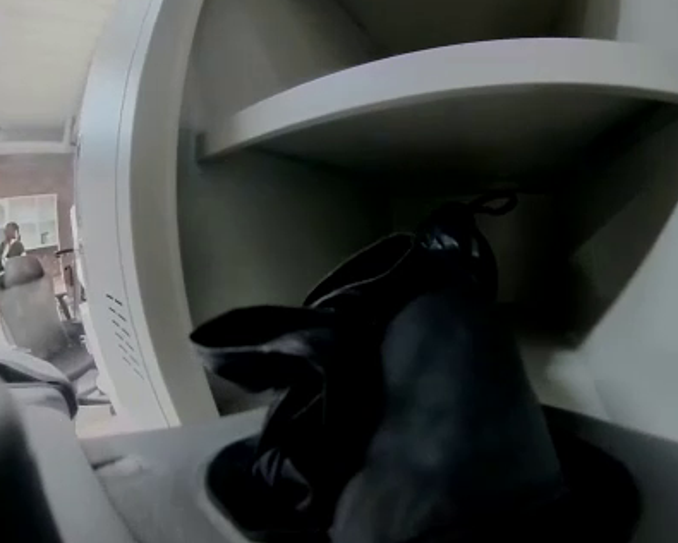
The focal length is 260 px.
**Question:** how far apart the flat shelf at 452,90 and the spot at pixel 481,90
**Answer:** Around 1.2 cm.

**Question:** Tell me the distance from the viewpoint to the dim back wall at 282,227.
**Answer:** Around 23.1 cm.

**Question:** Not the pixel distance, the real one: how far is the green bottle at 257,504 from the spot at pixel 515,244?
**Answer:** Can't see any green bottle.

